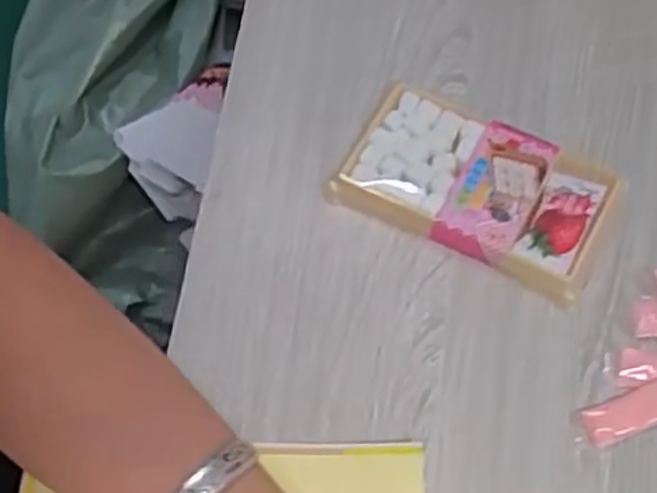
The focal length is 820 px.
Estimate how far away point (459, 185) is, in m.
0.402
